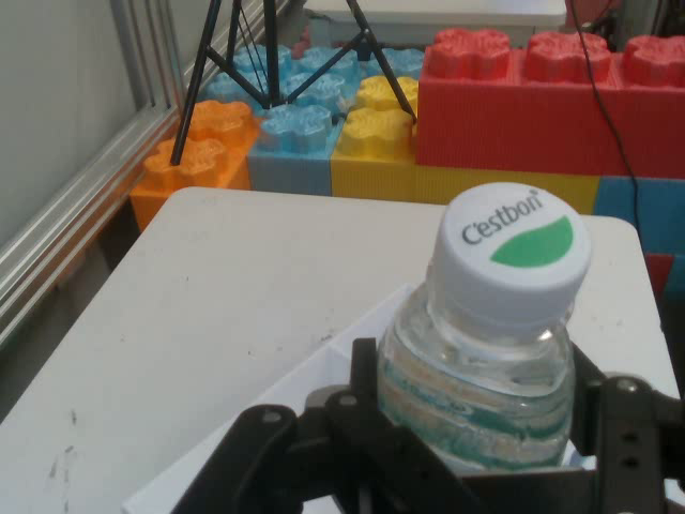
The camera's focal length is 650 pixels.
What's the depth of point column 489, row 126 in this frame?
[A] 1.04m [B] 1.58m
A
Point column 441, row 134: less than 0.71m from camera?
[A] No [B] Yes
A
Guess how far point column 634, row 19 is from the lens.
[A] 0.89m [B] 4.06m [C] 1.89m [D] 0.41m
C
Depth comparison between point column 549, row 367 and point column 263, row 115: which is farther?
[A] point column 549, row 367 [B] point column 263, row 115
B
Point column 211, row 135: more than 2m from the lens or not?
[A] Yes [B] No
B
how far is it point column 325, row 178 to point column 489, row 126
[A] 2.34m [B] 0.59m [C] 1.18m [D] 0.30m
D
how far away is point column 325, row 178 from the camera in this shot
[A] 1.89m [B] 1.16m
B
